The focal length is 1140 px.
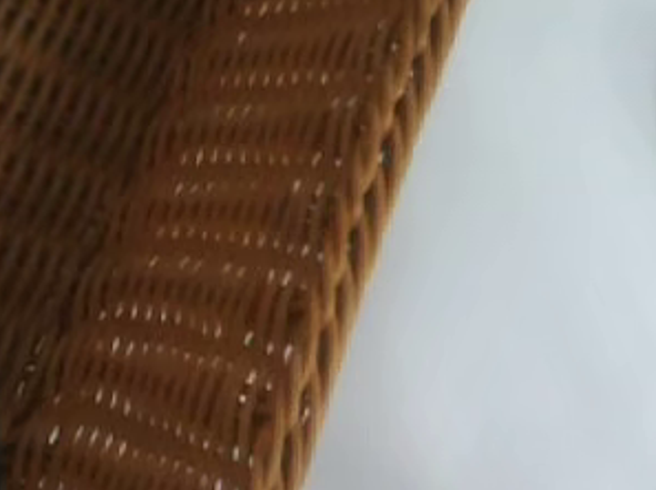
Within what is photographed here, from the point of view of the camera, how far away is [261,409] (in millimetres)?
241

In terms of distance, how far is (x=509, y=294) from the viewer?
0.398 meters

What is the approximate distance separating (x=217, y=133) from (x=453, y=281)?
0.124 meters

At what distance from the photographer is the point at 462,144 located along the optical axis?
0.384 meters

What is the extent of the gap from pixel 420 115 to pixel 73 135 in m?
0.096

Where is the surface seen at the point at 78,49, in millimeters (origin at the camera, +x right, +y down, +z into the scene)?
(-64, -51, 299)

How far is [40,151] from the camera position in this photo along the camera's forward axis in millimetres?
294

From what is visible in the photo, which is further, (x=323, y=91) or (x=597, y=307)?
(x=597, y=307)

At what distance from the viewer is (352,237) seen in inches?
9.73

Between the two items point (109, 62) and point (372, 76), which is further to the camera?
point (109, 62)

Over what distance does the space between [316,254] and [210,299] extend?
0.110 feet

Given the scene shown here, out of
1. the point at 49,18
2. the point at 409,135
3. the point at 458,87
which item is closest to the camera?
the point at 409,135

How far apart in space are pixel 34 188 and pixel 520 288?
0.589 ft

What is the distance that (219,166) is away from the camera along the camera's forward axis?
0.284 meters

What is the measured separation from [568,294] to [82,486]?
20.5 cm

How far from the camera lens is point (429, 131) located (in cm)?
37.6

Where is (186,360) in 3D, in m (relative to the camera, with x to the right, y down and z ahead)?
(-0.032, 0.026, 0.264)

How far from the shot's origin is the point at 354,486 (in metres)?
0.364

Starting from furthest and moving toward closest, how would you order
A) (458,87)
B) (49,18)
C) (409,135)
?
(458,87), (49,18), (409,135)

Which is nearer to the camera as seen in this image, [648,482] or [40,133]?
[40,133]

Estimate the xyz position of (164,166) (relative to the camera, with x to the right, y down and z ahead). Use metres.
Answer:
(-0.042, -0.020, 0.299)

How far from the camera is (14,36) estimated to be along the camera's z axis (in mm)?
286

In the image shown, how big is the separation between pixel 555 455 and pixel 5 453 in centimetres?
20.3
